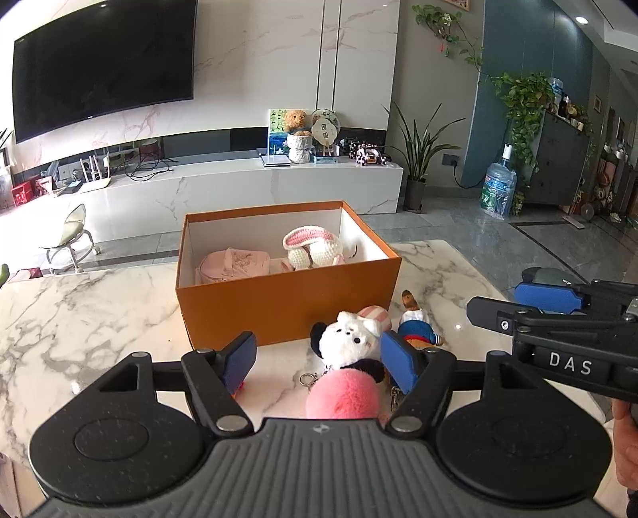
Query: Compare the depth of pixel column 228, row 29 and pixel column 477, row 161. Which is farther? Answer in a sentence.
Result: Between pixel column 228, row 29 and pixel column 477, row 161, the one lying at greater depth is pixel column 477, row 161.
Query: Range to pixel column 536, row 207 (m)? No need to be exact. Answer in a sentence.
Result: Along the camera's viewing axis, pixel column 536, row 207 is 2.5 meters out.
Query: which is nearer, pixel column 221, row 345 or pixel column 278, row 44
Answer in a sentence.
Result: Looking at pixel column 221, row 345 and pixel column 278, row 44, what sits nearer the lens is pixel column 221, row 345.
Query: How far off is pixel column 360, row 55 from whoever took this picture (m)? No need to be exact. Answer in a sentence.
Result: Pixel column 360, row 55 sits 1.5 meters from the camera.
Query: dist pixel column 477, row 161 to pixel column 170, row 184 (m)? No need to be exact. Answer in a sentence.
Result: In the real scene, pixel column 477, row 161 and pixel column 170, row 184 are separated by 2.3 meters, point to point.
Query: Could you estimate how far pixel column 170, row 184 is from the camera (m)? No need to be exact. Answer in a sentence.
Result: In camera coordinates, pixel column 170, row 184 has a depth of 1.3 meters.
